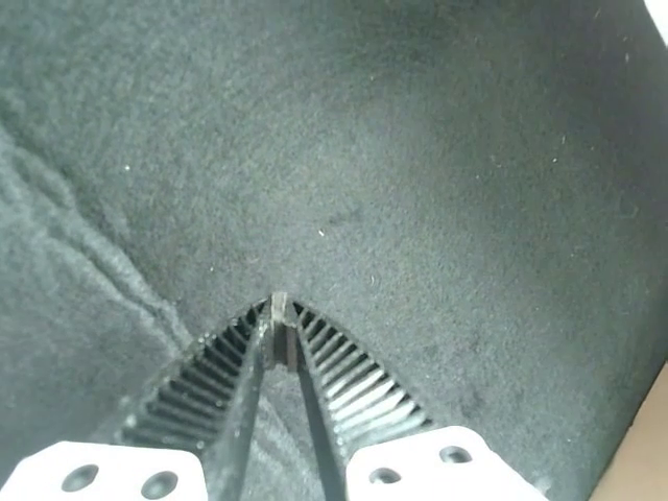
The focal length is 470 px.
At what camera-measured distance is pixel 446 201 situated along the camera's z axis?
0.175 m

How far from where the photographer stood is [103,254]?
12.6cm

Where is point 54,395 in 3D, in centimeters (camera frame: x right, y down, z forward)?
(-6.8, 3.8, 12.0)

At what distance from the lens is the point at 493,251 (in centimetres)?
18.2

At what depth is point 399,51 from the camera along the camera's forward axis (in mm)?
171

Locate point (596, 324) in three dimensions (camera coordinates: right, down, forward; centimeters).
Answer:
(11.5, 3.4, 20.3)

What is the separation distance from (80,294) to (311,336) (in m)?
0.062

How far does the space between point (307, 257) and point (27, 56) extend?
0.093 m

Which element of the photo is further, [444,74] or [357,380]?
[444,74]

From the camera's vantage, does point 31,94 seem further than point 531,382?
No

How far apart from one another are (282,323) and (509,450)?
11.4 cm

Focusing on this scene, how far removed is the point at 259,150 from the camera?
0.479 feet

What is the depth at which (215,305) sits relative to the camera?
13.7 centimetres

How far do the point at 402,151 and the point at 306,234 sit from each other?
0.048 m

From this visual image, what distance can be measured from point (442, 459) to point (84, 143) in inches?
4.51

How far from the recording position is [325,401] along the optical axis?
0.092 metres

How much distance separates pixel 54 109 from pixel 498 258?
0.506 feet

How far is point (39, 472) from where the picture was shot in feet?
0.231

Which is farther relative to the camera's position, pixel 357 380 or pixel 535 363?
pixel 535 363

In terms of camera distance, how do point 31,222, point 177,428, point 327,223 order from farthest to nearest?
point 327,223, point 31,222, point 177,428

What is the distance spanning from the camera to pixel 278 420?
0.466ft

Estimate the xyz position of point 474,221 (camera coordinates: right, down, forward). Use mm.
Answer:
(56, -8, 180)

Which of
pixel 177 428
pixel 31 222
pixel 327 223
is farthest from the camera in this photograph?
pixel 327 223
